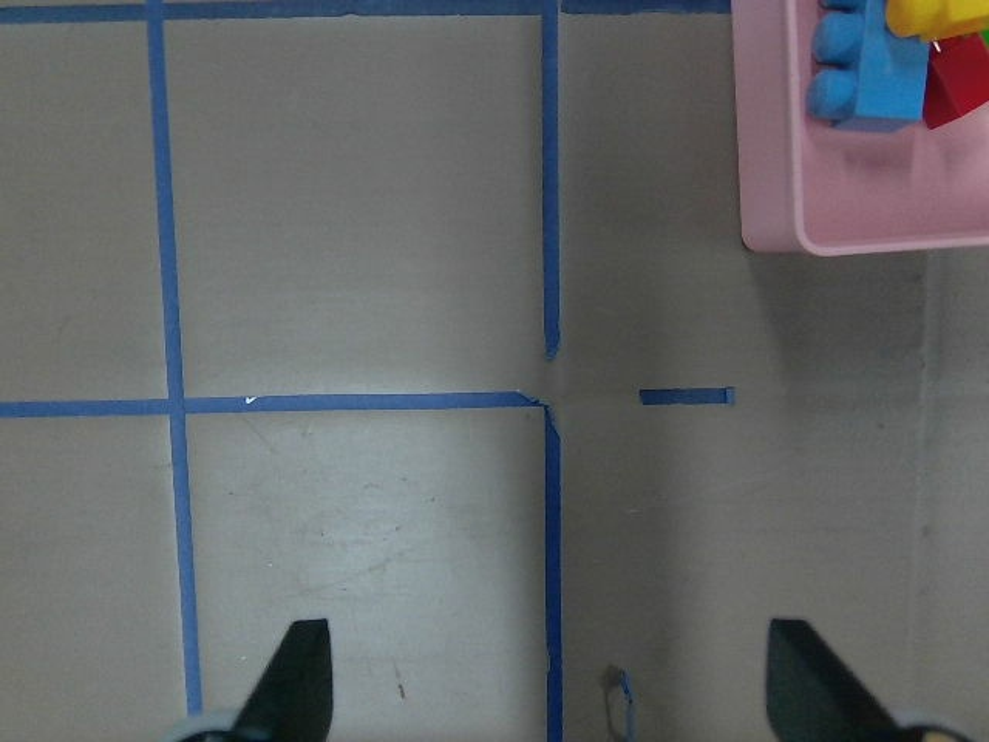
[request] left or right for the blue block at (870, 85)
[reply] Right.
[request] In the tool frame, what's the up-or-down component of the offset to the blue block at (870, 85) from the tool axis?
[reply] About 19.3 cm up.
